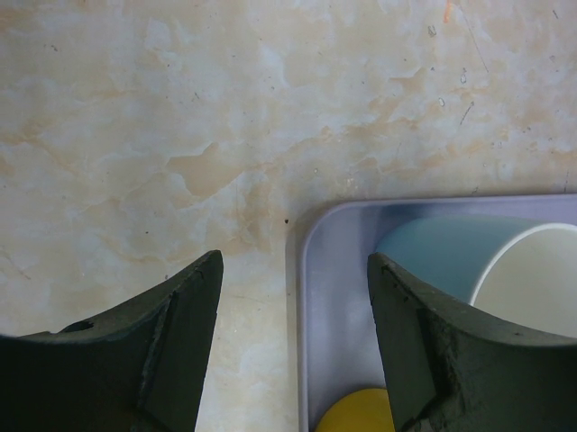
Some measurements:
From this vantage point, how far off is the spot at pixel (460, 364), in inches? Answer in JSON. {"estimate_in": 2.6}
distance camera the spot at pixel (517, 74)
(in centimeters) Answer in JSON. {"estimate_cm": 25.4}
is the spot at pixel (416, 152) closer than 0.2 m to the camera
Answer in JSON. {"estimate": false}
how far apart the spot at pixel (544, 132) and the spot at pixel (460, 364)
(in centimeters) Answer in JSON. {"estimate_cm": 26.9}
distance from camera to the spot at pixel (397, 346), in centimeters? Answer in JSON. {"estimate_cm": 10.8}
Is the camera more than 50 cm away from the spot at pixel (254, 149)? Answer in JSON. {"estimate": false}
